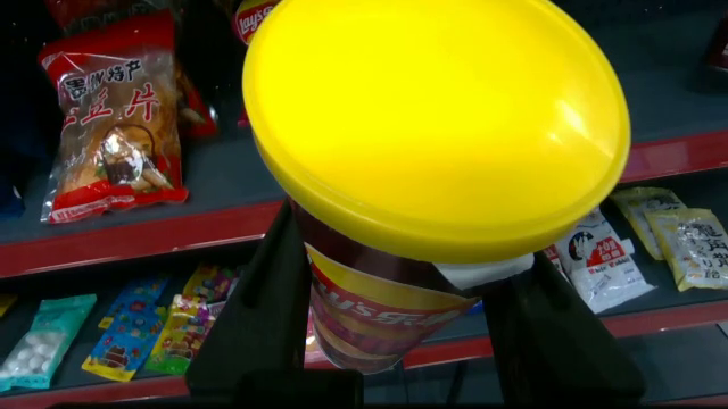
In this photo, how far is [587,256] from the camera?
73.2 centimetres

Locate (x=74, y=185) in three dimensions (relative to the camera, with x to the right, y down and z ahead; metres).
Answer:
(-0.357, -0.037, 0.437)

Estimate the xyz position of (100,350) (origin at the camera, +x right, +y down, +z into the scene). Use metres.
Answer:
(-0.568, 0.284, 0.767)

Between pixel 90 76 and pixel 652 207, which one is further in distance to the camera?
pixel 652 207

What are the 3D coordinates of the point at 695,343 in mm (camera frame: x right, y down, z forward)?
(905, 354, 1028)

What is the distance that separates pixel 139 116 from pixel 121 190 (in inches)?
3.64

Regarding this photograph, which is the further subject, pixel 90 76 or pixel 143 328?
pixel 143 328

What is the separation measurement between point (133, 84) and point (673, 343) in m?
1.388

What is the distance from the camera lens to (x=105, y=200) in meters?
0.433

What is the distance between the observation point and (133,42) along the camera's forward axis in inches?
18.70

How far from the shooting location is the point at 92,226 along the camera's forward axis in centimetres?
43.1

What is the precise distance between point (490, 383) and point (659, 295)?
0.479 meters

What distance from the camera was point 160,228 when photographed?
0.417m

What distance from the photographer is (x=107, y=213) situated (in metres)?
0.441

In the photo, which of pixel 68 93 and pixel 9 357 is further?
pixel 9 357

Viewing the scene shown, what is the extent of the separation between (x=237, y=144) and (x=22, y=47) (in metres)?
0.378

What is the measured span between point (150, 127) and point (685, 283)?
933mm

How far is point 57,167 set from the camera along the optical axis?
0.460m

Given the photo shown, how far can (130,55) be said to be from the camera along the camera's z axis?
0.467m

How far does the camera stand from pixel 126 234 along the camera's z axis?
1.385ft

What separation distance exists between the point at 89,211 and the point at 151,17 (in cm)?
27.4
